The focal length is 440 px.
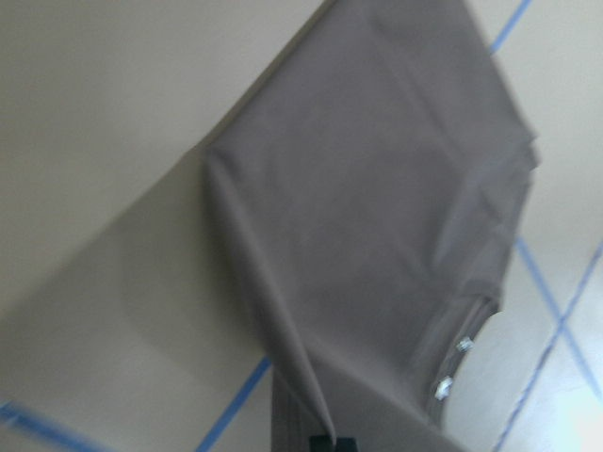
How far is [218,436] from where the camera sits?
1.056 ft

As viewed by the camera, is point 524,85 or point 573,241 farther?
point 573,241

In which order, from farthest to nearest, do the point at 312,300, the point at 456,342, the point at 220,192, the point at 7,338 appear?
the point at 456,342, the point at 312,300, the point at 220,192, the point at 7,338

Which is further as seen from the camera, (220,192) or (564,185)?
(564,185)

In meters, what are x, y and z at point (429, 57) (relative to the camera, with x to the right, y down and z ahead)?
(0.113, -0.151, 0.388)

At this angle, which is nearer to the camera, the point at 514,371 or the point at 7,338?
the point at 7,338

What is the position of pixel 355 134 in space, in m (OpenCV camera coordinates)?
(0.043, -0.076, 0.354)

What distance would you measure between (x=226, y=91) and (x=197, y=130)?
0.110 feet

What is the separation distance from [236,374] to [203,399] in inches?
1.11

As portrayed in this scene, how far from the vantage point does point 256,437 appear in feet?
1.117

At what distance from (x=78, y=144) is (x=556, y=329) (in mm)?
594

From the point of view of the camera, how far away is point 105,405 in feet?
0.911

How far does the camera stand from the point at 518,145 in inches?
18.73

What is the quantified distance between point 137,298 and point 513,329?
43.8 centimetres

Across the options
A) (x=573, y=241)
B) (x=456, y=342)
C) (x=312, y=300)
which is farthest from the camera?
(x=573, y=241)

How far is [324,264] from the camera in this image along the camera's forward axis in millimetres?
354

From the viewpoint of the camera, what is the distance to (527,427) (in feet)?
1.846

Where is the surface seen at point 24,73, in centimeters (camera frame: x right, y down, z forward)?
(-14.7, -8.2, 23.1)

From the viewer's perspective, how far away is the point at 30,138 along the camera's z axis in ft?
0.776

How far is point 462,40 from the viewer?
40.9 centimetres

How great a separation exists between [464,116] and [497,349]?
10.75 inches

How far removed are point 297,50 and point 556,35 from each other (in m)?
0.350

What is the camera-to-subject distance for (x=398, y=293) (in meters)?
0.400
